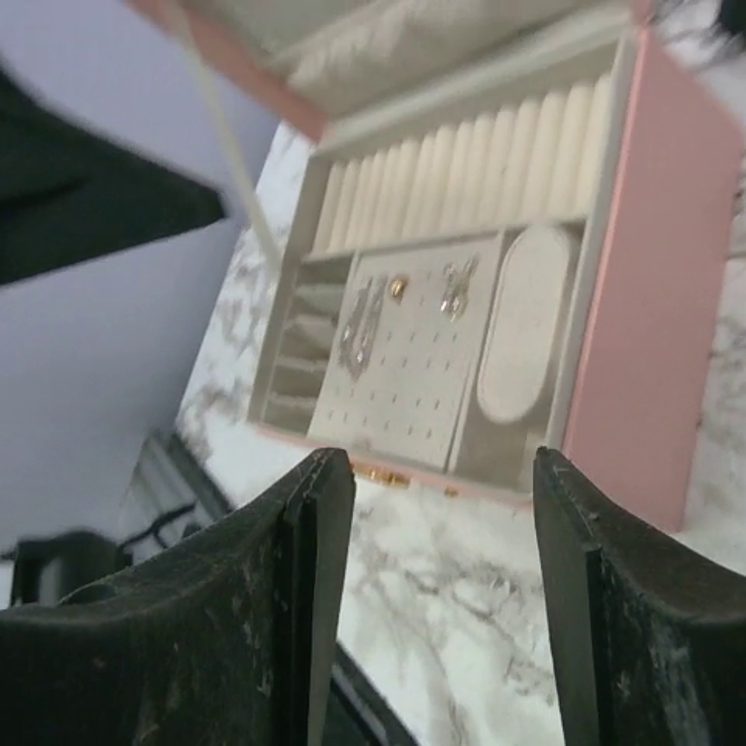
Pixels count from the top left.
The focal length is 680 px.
Input: Give the straight-line distance between the box lid at 320,55 and the tool tip. [centimeters] Reply in plain English.
Output: Around 25.9 cm to the box lid at 320,55.
